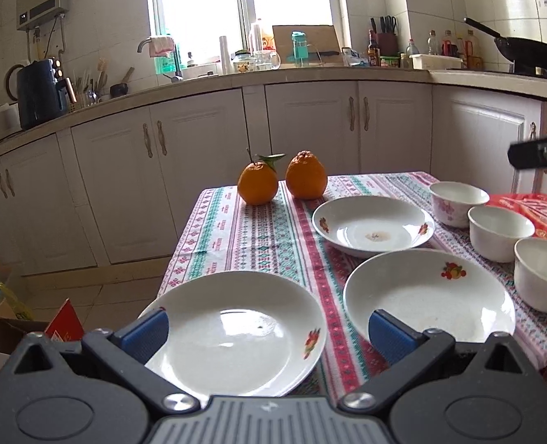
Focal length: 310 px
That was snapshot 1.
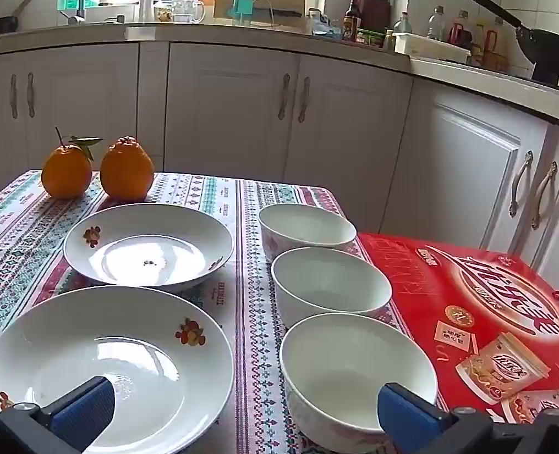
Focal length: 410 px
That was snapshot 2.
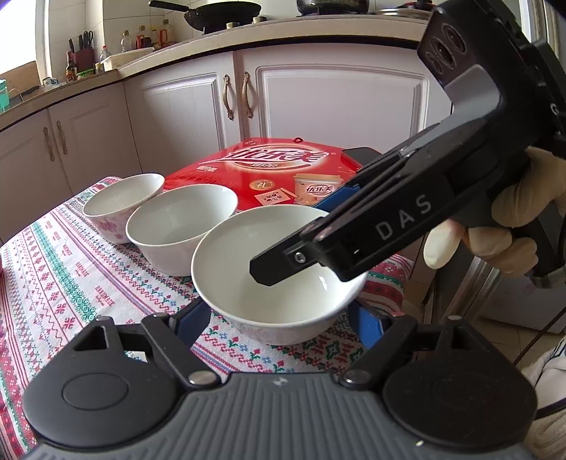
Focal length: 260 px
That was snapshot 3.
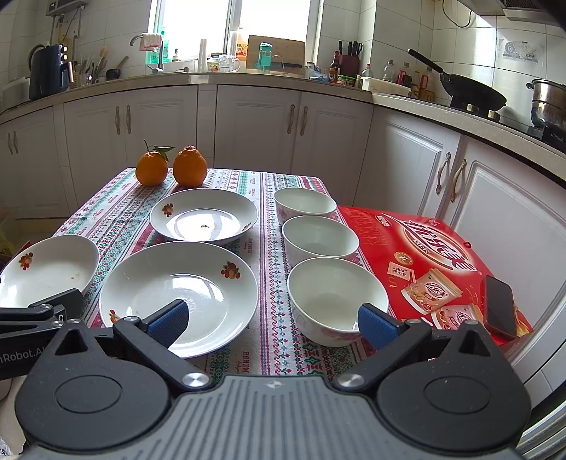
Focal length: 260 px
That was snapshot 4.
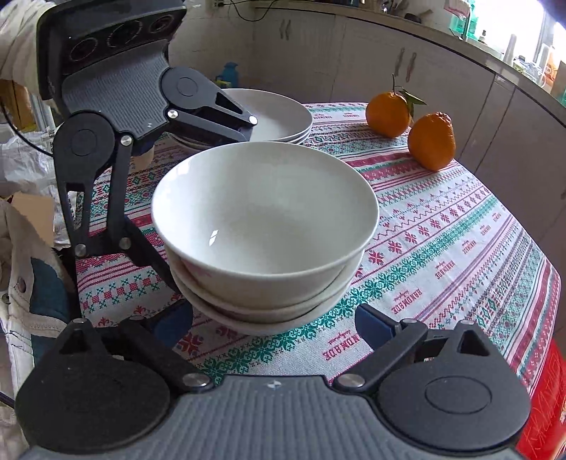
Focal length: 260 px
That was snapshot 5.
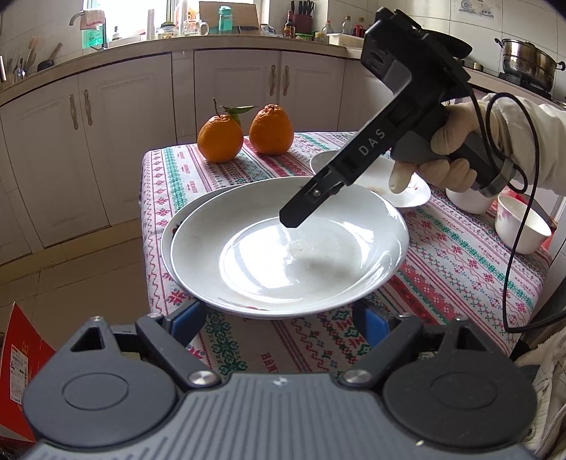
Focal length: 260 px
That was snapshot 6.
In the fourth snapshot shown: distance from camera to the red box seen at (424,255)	465mm
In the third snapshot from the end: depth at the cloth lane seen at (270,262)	382mm
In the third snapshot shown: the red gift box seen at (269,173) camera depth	442mm
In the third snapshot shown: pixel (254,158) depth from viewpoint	503mm
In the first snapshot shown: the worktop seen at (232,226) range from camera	522mm
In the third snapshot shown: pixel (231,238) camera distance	187mm
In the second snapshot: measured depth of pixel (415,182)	1226mm
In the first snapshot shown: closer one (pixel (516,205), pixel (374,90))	Pixel (516,205)
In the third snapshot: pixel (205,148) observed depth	864mm
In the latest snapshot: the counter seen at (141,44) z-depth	643mm
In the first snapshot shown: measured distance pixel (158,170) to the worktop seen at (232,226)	808mm
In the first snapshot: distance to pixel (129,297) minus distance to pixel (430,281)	951mm
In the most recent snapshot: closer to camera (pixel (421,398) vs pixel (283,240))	Pixel (421,398)
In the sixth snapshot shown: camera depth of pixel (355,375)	61mm
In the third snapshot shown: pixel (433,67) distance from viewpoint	121mm
